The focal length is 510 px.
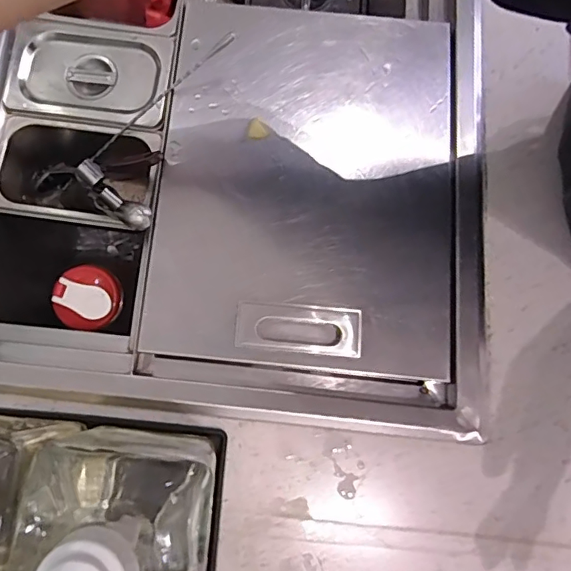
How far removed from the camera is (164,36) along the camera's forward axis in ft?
1.675

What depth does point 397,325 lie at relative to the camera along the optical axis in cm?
45.8

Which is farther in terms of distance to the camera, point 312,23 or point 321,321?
point 312,23

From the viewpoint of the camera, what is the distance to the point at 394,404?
45.4 centimetres

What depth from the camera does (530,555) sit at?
0.431 m

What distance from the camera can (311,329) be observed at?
453 millimetres

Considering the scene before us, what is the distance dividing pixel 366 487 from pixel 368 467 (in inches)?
0.59

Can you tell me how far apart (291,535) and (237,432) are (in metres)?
0.089

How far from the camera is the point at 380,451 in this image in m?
0.433

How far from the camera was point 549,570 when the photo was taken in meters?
0.432

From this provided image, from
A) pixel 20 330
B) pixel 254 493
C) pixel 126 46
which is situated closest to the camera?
pixel 254 493

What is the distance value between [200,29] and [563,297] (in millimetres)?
419

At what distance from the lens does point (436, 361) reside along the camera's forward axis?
17.95 inches

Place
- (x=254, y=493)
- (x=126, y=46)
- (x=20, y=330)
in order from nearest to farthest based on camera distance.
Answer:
(x=254, y=493) → (x=20, y=330) → (x=126, y=46)

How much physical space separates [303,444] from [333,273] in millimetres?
147

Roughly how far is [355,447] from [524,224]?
25.1 cm

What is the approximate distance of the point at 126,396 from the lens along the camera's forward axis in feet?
1.384

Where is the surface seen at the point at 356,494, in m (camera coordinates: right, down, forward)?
(0.055, 0.167, 0.425)

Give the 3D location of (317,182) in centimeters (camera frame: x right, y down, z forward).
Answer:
(2.8, -9.6, 47.8)

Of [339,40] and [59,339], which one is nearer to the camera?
[59,339]

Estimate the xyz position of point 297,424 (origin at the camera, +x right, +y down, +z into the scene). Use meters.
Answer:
(0.009, 0.114, 0.429)

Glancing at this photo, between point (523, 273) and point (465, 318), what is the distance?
0.069 m

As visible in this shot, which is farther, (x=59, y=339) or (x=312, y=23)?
(x=312, y=23)
